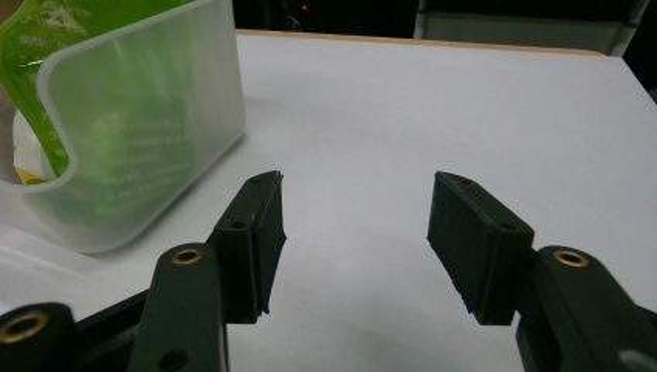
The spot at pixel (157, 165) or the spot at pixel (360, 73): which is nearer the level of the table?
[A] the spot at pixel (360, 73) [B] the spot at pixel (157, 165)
[A] the spot at pixel (360, 73)
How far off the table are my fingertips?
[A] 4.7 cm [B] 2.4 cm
[A] 4.7 cm
